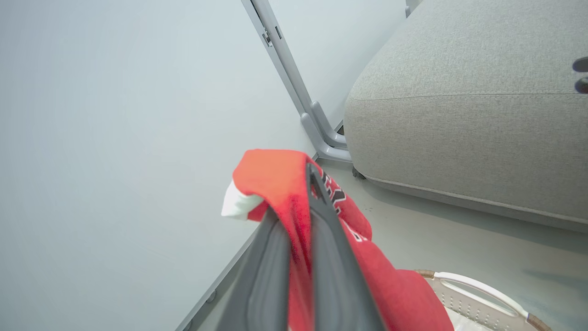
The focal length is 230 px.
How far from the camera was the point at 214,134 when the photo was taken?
1.970 feet

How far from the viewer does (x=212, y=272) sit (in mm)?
676

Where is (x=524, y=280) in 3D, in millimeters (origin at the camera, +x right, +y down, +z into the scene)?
(457, 213, 415)

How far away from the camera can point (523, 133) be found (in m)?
0.319

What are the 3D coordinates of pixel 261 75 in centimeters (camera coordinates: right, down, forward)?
(-10.1, -29.5, 66.3)

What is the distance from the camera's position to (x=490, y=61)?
1.151 ft

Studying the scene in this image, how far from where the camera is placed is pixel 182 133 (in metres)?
0.545

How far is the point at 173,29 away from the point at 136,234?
1.581 feet

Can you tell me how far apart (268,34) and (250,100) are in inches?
8.23

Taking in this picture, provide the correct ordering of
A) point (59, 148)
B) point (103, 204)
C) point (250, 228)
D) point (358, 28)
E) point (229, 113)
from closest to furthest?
point (59, 148)
point (103, 204)
point (229, 113)
point (250, 228)
point (358, 28)

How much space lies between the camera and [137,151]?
1.597 ft

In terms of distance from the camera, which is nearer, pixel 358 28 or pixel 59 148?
pixel 59 148

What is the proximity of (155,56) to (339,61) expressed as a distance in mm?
657

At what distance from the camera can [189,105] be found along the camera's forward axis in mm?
543

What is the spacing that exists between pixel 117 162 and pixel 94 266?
0.792 feet

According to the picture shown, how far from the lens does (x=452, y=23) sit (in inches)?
18.78

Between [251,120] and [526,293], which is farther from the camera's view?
[251,120]

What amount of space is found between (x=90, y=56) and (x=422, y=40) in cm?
68.6

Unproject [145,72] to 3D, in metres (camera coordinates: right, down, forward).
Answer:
(-0.323, -0.220, 0.466)

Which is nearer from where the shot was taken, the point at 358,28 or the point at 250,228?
the point at 250,228

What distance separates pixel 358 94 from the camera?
52.3 centimetres

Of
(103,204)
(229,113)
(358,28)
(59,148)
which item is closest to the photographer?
(59,148)

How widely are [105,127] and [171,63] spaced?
0.197 m
